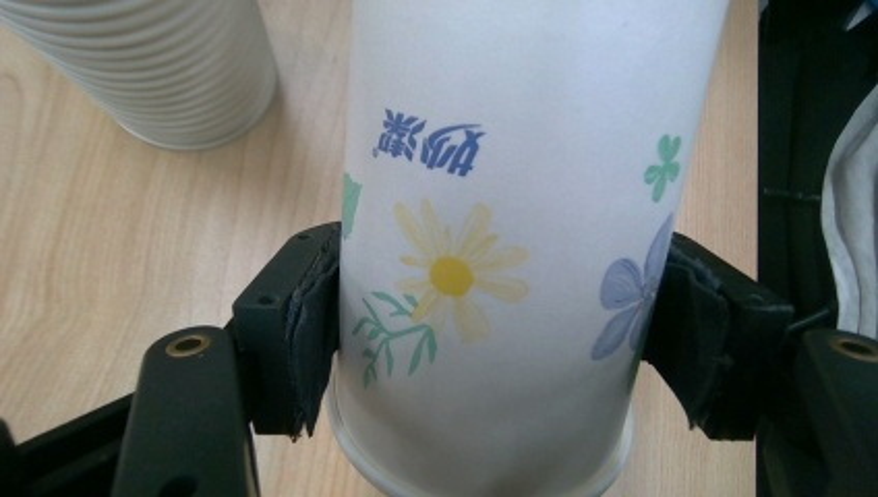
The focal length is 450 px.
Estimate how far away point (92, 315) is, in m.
0.17
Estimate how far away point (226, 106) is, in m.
0.17
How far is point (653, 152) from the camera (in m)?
0.06
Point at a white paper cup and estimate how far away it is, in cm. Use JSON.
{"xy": [524, 98], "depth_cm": 5.8}
